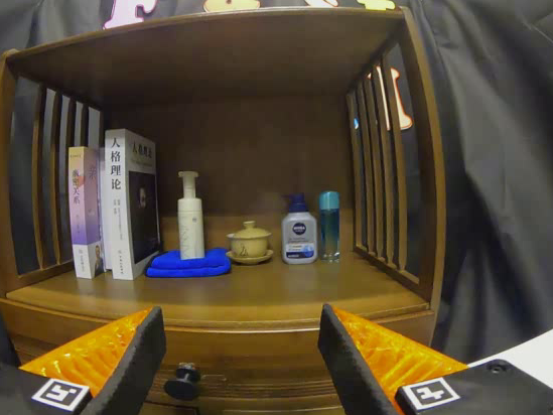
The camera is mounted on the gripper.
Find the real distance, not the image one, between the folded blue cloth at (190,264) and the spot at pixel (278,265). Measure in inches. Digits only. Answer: 6.2
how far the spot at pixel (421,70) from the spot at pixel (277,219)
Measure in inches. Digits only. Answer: 17.5
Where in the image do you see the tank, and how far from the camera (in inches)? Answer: Not found.
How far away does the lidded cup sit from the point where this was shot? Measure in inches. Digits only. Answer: 22.6
